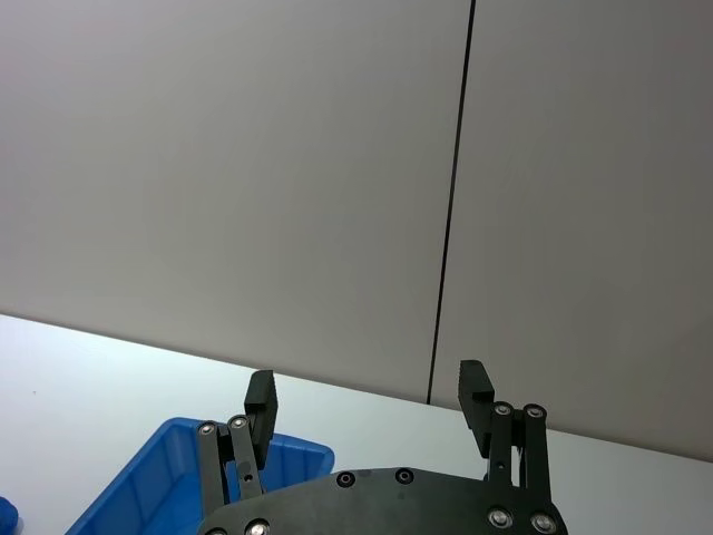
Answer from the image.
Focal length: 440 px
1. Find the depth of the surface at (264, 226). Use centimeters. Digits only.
55.8
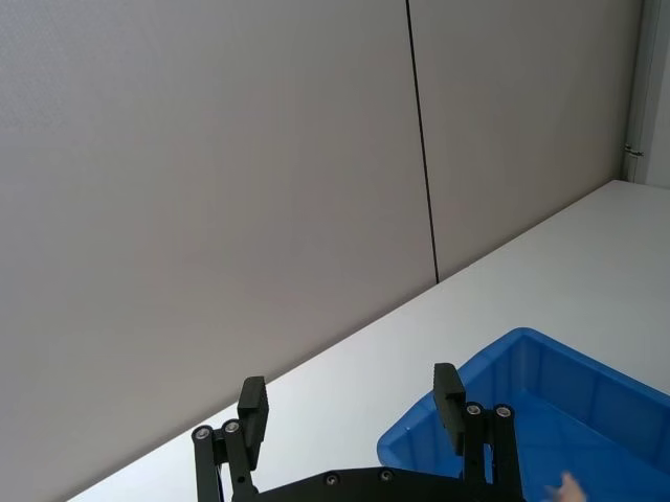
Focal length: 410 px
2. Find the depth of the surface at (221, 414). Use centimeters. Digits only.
42.5
